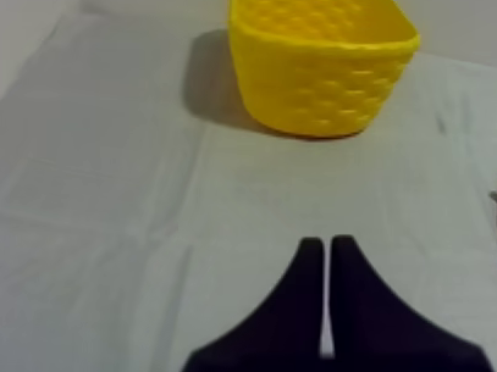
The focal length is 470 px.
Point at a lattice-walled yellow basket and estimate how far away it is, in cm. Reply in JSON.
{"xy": [304, 46], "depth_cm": 40.2}
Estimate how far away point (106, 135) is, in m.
0.44
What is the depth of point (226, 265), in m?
0.34
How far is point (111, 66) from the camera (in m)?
0.54
